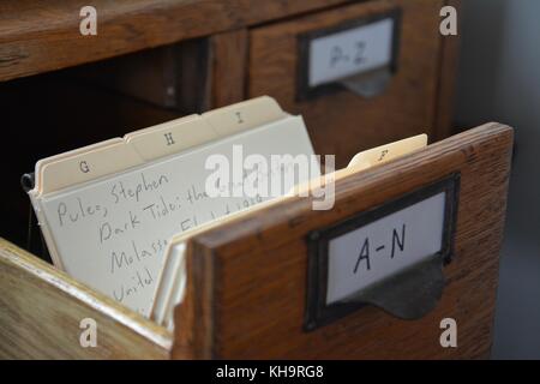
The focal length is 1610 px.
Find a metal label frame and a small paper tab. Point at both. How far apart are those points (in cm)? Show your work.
Metal label frame: at (355, 222), depth ≈ 62.4 cm
Small paper tab: at (387, 153), depth ≈ 69.3 cm
Gap in the image plane ≈ 3.3 cm
Depth gap = 69.3 - 62.4 = 6.9 cm
Straight-line distance = √(gap in the image plane² + depth gap²) = √(3.3² + 6.9²) = 7.6 cm
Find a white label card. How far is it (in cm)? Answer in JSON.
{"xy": [384, 247], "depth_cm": 64.5}
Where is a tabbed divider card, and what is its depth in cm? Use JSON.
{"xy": [151, 193], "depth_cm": 73.9}
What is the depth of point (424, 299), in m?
0.65
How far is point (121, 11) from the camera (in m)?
0.77
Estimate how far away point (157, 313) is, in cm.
65.2
